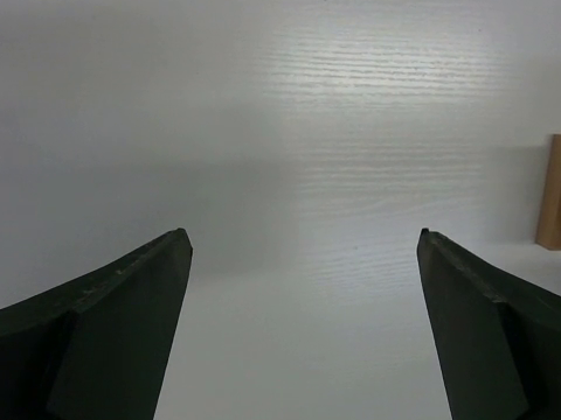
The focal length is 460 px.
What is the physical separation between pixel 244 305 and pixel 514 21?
0.230 m

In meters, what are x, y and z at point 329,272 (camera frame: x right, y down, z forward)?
(0.030, 0.038, 0.279)

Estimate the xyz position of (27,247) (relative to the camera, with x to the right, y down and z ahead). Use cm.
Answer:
(-13.1, 1.9, 25.1)

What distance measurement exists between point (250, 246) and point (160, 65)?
10.9cm

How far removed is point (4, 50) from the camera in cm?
22.2

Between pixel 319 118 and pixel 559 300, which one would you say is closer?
pixel 559 300

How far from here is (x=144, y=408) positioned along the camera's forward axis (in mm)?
117

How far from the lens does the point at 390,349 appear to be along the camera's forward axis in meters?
0.302

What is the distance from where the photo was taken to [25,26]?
22.0cm

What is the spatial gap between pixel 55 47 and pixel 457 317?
0.712 feet

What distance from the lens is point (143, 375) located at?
4.55 inches

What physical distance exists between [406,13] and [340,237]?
13.3cm

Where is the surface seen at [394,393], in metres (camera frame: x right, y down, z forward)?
(0.078, 0.125, 0.313)

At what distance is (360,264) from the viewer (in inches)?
11.04

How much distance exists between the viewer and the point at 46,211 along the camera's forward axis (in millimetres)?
247

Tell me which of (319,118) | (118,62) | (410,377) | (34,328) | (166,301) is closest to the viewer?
(34,328)

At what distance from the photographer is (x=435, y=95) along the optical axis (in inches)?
10.05

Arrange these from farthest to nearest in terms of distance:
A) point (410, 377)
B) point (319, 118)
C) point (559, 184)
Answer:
1. point (410, 377)
2. point (559, 184)
3. point (319, 118)

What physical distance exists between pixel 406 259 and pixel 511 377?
21.2 cm

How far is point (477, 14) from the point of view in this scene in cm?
24.5

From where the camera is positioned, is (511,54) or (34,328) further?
(511,54)

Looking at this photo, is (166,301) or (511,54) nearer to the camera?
(166,301)

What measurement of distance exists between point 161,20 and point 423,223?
18.7cm
